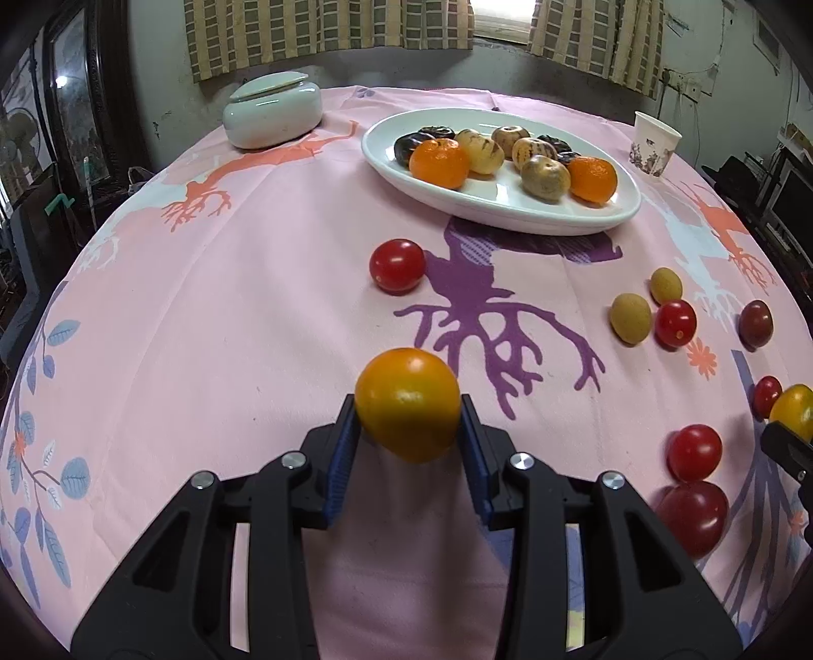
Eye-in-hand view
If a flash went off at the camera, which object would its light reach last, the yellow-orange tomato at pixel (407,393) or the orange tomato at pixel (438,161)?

the orange tomato

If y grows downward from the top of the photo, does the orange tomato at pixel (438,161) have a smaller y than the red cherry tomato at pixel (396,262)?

yes

